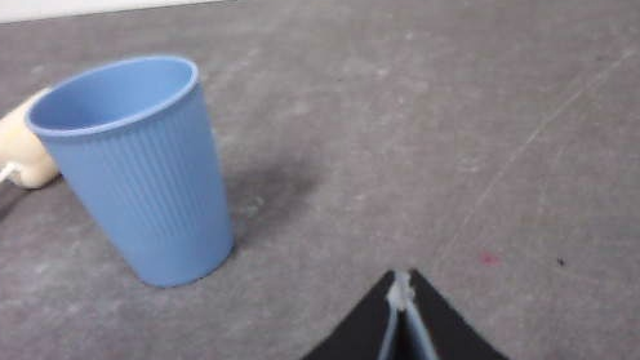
> How long is the cup at (x=139, y=168) physically in centimeters? No need to be exact.
12 centimetres
